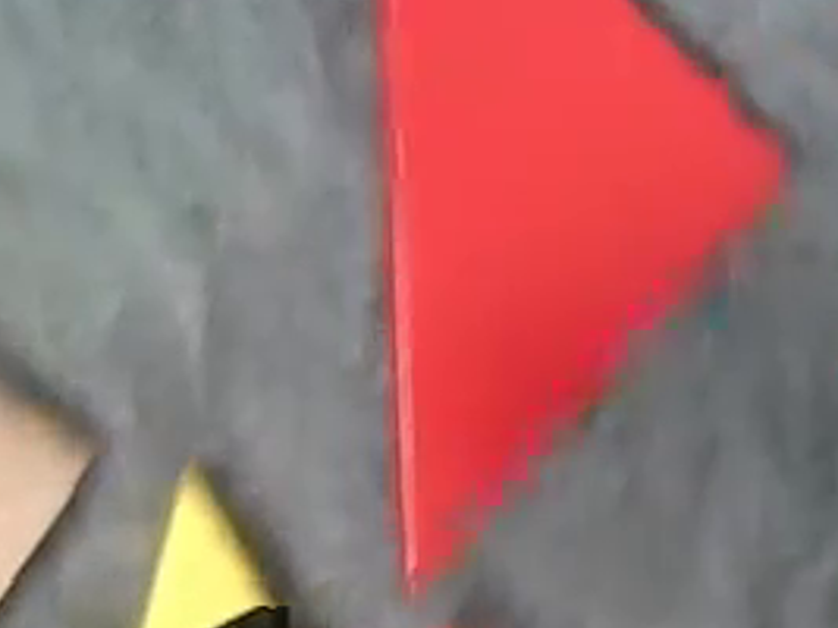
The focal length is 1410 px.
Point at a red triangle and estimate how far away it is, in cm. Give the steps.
Pixel: (575, 164)
Edges: (389, 173), (781, 154)
Span in the image = √((781 - 389)² + (173 - 154)²) = 392 px
True span ≈ 4.9 cm
Depth = focal length × true span / span in the image = 1410 × 4.9 / 392 = 17.6 cm
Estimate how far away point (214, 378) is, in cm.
17.9
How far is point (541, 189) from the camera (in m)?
0.173
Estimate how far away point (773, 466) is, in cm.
19.0
